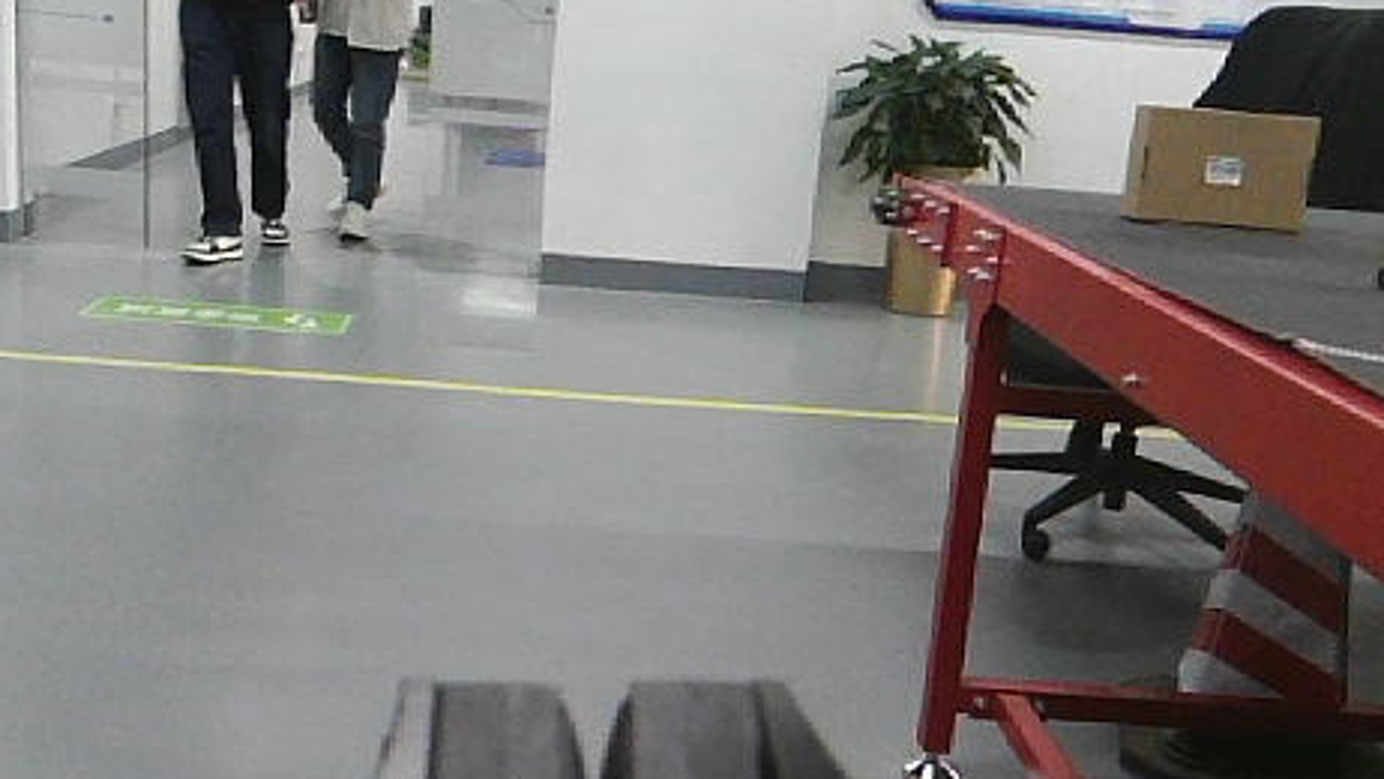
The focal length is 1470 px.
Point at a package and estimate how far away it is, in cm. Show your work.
Position in the image: (1208, 166)
Edge pixels: (1131, 160), (1307, 175)
Span in the image = √((1307 - 1131)² + (175 - 160)²) = 177 px
Actual span ≈ 23.2 cm
Depth = focal length · actual span / span in the image = 1470 · 23.2 / 177 = 192.7 cm
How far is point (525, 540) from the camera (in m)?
2.676
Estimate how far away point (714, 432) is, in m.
3.412
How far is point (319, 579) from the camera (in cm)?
244.3
